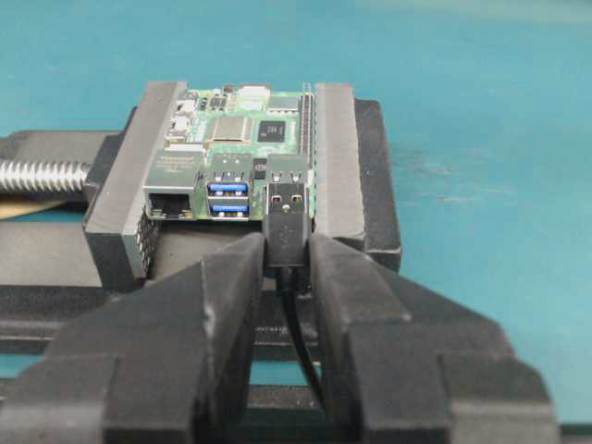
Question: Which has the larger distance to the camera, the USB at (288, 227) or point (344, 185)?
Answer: Point (344, 185)

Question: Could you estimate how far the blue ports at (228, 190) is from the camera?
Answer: ~186 mm

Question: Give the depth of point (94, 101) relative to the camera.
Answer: ~370 mm

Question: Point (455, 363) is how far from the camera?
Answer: ~78 mm

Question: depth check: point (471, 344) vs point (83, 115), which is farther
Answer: Point (83, 115)

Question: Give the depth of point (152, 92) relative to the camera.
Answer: ~258 mm

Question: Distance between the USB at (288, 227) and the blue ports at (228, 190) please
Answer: ~38 mm

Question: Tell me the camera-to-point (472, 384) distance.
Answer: ~77 mm

